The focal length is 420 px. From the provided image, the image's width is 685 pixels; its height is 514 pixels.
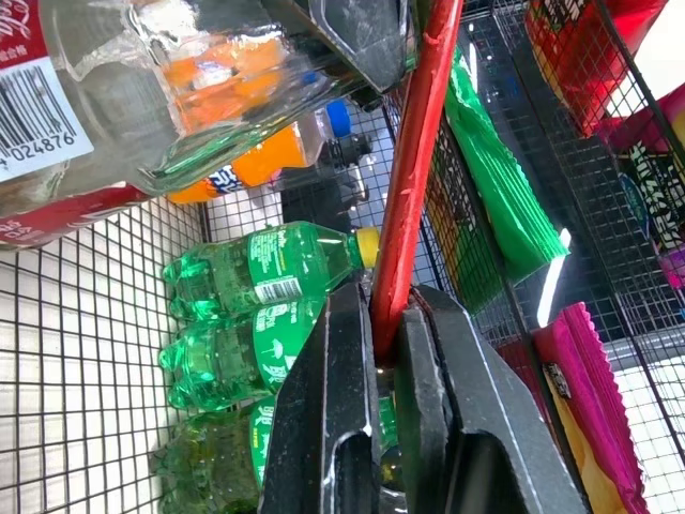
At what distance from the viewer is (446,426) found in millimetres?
62

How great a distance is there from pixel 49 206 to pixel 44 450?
133 mm

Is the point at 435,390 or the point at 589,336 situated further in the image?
the point at 589,336

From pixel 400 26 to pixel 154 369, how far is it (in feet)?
0.87

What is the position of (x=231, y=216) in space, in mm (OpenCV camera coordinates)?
(-114, -44, 466)

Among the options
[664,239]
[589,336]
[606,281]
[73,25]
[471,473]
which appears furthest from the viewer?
[606,281]

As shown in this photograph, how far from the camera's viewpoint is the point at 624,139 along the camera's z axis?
30.5cm

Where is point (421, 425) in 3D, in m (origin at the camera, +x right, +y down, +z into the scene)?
(0.013, 0.025, 0.062)

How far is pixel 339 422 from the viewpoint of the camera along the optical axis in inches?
2.38

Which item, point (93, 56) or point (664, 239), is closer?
point (93, 56)

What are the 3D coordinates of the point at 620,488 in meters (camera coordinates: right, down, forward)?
(0.103, 0.084, 0.150)

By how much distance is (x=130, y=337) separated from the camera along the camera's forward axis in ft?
0.85

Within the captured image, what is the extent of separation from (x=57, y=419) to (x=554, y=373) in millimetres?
219

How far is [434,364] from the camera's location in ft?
0.23

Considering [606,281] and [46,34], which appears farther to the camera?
[606,281]

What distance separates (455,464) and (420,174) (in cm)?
5.0

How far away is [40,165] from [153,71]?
0.03 meters

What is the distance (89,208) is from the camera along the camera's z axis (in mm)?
105

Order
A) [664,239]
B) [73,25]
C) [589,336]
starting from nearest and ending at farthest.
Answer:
[73,25] < [589,336] < [664,239]

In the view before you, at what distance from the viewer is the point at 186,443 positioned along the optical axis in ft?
0.88

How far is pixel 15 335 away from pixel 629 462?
0.24 m

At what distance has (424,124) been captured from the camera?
7.7 centimetres

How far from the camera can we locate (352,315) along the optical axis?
0.08m
